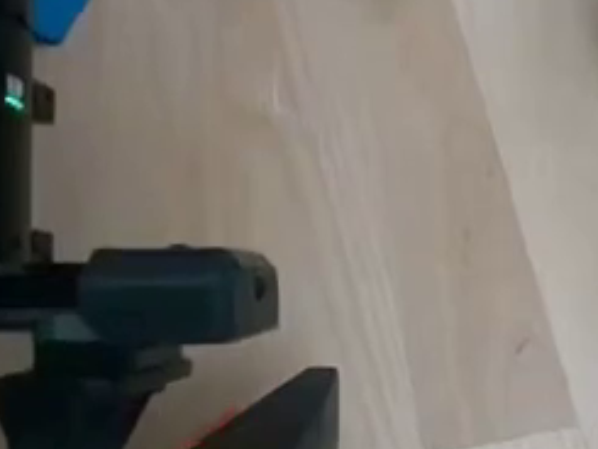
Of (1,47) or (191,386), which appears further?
(191,386)

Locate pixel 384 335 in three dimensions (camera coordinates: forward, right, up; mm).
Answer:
(250, 28, -35)

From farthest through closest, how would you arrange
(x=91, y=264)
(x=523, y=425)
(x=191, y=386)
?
(x=191, y=386), (x=523, y=425), (x=91, y=264)

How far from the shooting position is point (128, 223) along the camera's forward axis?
0.930ft

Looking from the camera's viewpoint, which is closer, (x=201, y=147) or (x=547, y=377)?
(x=547, y=377)

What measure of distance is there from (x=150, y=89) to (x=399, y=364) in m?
0.145

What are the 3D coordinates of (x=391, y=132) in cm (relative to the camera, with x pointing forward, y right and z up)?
(28.9, 3.4, 3.3)

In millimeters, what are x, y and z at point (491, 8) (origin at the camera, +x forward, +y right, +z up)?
(313, 77, 86)

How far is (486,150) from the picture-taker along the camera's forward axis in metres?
0.280

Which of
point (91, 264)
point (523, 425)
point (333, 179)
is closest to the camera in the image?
point (91, 264)

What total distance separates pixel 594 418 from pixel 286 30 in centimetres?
18.7

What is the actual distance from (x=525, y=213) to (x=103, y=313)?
15.1 cm

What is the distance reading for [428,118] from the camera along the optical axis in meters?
0.290

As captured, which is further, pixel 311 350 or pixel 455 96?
pixel 455 96

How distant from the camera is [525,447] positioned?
0.741ft

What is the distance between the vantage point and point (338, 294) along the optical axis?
259mm

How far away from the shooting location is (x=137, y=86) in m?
0.313

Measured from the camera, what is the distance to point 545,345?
241 mm

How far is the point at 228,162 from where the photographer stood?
0.291 meters

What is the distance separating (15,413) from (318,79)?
169 millimetres

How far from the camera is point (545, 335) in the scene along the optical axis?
9.55 inches

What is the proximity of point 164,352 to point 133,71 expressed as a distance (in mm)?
156

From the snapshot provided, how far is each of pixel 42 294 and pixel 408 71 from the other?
17.1 cm
